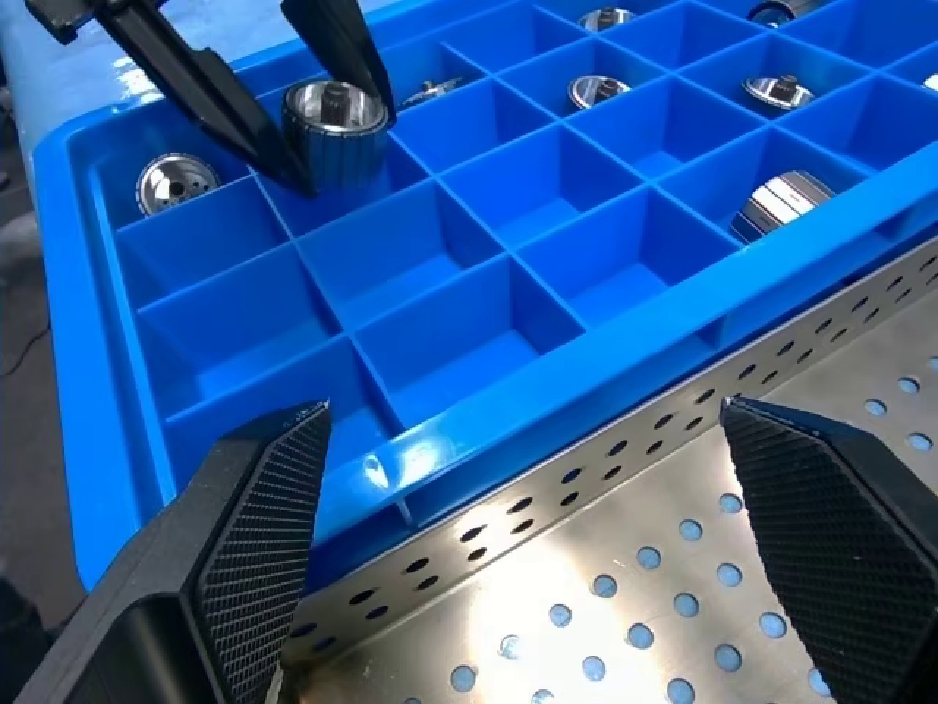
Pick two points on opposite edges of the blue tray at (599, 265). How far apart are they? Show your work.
True size ≈ 26.6 cm
Opposite edges: (52, 325), (922, 231)
Size in pixels = √((922 − 52)² + (325 − 231)²) = 875 px
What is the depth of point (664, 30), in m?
0.284
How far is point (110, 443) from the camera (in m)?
0.140
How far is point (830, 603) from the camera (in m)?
0.074
